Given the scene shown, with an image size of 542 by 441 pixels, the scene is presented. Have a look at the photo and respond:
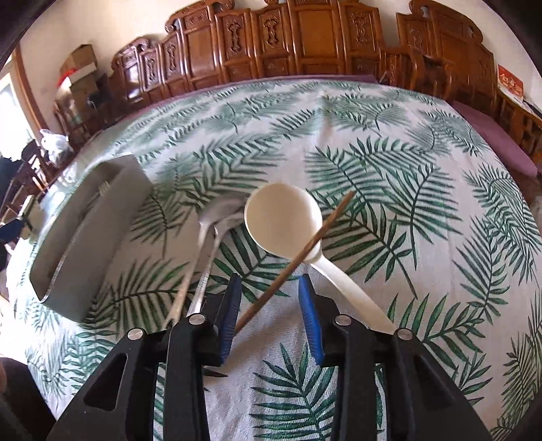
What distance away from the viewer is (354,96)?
0.334m

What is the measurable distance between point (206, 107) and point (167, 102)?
100.9 centimetres

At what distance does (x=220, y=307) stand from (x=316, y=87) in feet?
1.591

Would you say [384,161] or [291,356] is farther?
[384,161]

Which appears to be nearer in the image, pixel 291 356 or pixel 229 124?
pixel 291 356

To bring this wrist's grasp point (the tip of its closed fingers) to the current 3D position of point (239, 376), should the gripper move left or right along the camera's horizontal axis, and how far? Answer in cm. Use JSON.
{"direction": "left", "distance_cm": 2.0}

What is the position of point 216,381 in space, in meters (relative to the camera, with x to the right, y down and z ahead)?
(-0.033, 0.096, 0.103)

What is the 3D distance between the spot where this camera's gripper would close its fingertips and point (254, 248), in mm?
39

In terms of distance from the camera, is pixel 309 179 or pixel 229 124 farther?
pixel 229 124

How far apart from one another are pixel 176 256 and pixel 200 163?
137 mm

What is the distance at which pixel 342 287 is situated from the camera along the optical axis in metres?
0.123

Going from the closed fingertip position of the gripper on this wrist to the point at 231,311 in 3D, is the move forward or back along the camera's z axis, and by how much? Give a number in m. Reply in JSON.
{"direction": "back", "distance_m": 0.039}

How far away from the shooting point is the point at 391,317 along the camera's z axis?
110 mm

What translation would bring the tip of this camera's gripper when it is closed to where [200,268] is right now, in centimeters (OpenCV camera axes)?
(-5.6, -0.5, 2.7)

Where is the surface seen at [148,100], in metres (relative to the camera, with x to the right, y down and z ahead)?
(-0.938, -0.993, 1.187)

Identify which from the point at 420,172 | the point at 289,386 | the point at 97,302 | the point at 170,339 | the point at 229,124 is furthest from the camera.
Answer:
the point at 229,124

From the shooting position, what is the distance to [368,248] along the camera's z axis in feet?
0.468

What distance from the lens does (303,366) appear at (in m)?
0.104

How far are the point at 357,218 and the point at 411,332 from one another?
4.35 inches

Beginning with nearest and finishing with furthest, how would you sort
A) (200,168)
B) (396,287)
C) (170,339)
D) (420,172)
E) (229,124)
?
(170,339)
(396,287)
(420,172)
(200,168)
(229,124)

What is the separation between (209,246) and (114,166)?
212 millimetres

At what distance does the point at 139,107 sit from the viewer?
1.234 meters

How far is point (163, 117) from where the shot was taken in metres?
0.452

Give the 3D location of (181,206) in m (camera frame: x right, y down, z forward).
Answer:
(-0.093, -0.023, 0.205)

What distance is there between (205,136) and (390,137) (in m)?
0.277

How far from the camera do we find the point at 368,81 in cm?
70.5

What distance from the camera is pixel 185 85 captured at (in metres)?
1.073
